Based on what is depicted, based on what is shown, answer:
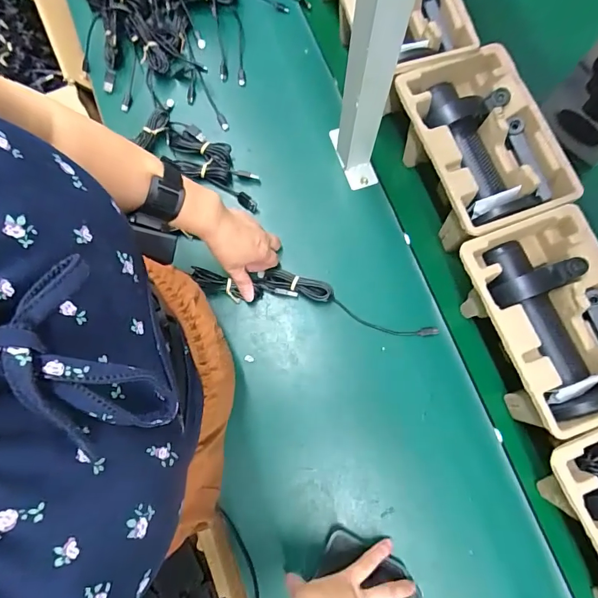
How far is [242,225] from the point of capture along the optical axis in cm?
49.8

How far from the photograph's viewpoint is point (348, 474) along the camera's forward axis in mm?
521

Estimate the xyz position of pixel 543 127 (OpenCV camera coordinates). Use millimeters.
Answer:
(293, -205, 506)

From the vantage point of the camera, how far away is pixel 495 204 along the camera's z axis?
0.500m

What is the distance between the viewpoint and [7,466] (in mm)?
151

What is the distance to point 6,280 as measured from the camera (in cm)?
16.7

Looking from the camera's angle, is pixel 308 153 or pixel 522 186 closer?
pixel 522 186

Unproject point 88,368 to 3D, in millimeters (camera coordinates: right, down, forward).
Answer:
(-85, 28, 170)

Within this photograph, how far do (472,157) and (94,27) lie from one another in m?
0.607

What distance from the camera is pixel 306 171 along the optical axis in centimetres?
62.5

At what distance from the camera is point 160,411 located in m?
0.202

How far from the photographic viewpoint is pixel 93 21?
0.663 meters

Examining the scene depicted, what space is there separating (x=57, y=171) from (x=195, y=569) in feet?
2.036

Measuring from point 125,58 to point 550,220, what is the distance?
63.5 cm

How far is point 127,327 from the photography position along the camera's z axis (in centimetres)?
21.3

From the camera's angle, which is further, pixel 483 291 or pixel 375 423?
pixel 375 423

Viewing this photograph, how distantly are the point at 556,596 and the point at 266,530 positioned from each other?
0.341 meters

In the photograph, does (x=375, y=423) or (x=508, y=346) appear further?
(x=375, y=423)

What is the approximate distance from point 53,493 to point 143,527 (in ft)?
0.142

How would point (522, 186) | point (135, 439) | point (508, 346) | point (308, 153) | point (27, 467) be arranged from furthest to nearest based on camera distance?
point (308, 153) → point (522, 186) → point (508, 346) → point (135, 439) → point (27, 467)

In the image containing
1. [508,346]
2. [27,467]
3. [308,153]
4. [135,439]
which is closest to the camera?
[27,467]

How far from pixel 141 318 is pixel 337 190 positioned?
44.6 cm

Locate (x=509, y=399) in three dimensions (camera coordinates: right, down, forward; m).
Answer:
(0.260, 0.124, 0.522)
